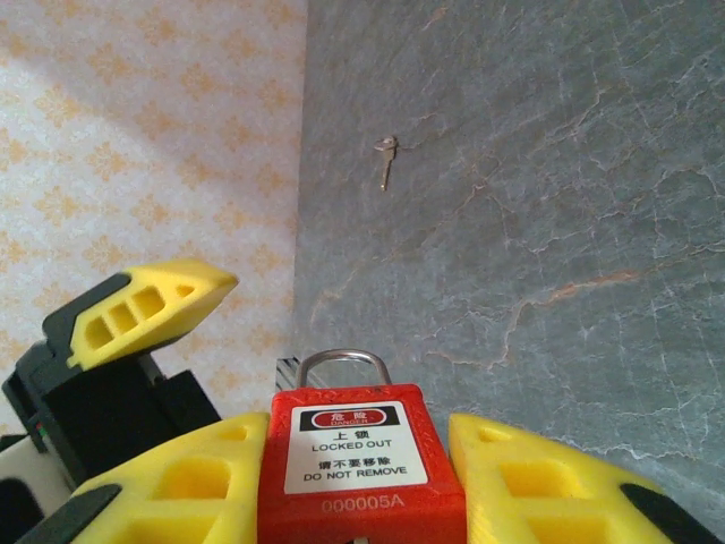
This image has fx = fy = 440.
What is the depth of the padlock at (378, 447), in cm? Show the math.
Actual size ≈ 3.2 cm
Endpoints: (265, 447), (442, 447)
Size in the image = 442 - 265 = 177 px
Distance from the camera = focal length * actual size / size in the image = 440 * 3.2 / 177 = 8.0 cm
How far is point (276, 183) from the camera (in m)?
0.776
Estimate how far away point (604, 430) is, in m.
0.225
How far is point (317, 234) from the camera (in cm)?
62.8
